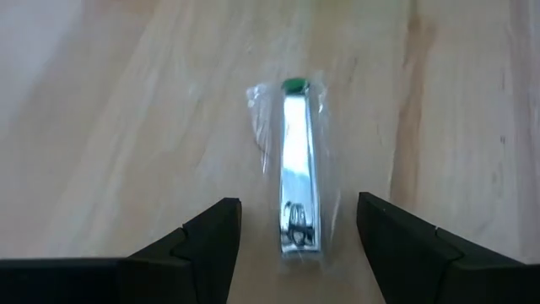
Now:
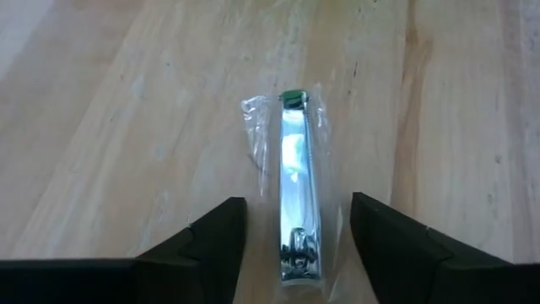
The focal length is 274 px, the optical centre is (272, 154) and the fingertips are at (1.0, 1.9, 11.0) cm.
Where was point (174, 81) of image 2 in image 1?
[184, 76]
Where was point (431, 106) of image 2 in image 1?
[434, 90]
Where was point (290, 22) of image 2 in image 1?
[294, 14]
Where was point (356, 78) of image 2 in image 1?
[357, 64]
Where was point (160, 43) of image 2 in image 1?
[172, 42]
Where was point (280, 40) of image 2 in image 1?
[284, 32]
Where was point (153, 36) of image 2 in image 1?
[166, 36]
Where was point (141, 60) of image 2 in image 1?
[155, 58]
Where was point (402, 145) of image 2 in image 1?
[404, 128]
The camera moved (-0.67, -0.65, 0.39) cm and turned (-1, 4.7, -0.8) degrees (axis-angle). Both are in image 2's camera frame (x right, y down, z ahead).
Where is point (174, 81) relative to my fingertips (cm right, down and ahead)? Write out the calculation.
Same point in image 1: (184, 76)
Lens distortion: small
With the camera's turn undone = (184, 76) rotated by (1, -4.7, 0.8) degrees = (159, 67)
Disparity in x = 159 - 174 = -15 px
Pixels from centre = 159 - 272 = -113 px
Depth = (focal length * move right - pixels from centre * move ahead) / disparity = (274 * (-0.67) - (-113) * 0.39) / (-15) = (-183.58 - (-44.07)) / (-15) = -139.51 / (-15) = 9.3 cm
Right of the camera = (x - centre x) * depth / focal length = (174 - 272) * 9.3 / 274 = -3.3 cm
Down from the camera = (y - centre y) * depth / focal length = (81 - 154) * 9.3 / 274 = -2.5 cm
From the fingertips = (right, down, depth) - fingertips = (-3.3, -2.5, 9.3) - (1.0, 1.9, 11.0) = (-4.3, -4.4, -1.7) cm
Is that point where the fingertips would close? no
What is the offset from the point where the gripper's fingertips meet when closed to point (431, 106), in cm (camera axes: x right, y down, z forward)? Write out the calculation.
Same point in image 1: (434, 90)
Lens distortion: small
With the camera's turn undone = (434, 90) rotated by (1, -4.7, 0.8) degrees = (406, 90)
Disparity in x = 406 - 431 = -25 px
Pixels from centre = 406 - 272 = 134 px
Depth = (focal length * move right - pixels from centre * move ahead) / disparity = (274 * (-0.67) - 134 * 0.39) / (-25) = (-183.58 - 52.26) / (-25) = -235.84 / (-25) = 9.4 cm
Right of the camera = (x - centre x) * depth / focal length = (431 - 272) * 9.4 / 274 = 5.5 cm
Down from the camera = (y - centre y) * depth / focal length = (106 - 154) * 9.4 / 274 = -1.6 cm
From the fingertips = (right, down, depth) - fingertips = (5.5, -1.6, 9.4) - (1.0, 1.9, 11.0) = (4.5, -3.5, -1.6) cm
Is that point where the fingertips would close? no
